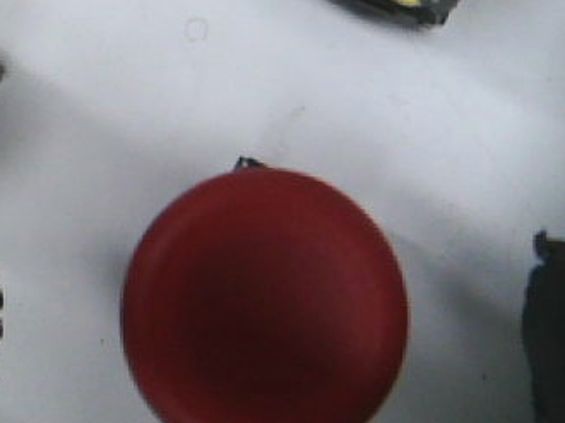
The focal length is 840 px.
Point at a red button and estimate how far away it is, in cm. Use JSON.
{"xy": [266, 305], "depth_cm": 11.0}
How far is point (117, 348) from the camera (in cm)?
18.3
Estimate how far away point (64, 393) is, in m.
0.18
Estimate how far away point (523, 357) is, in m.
0.18
